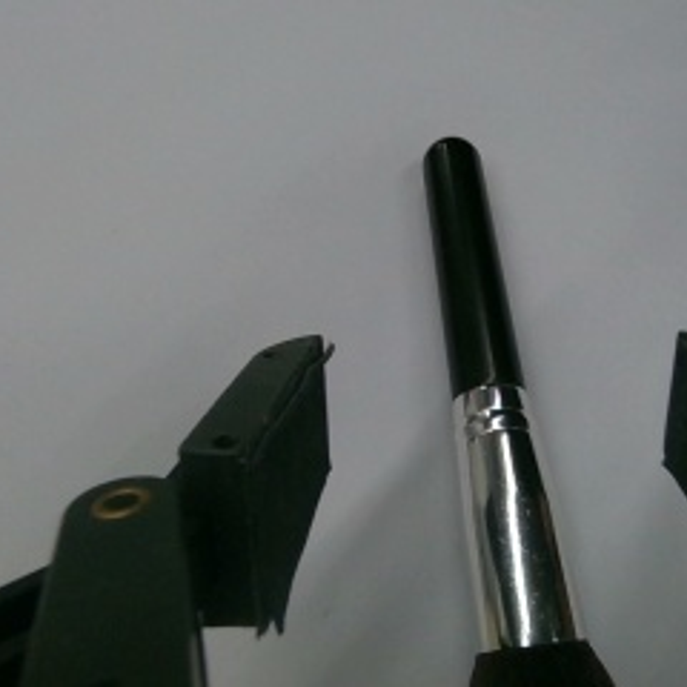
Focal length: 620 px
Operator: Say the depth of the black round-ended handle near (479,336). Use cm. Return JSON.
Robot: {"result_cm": 14}
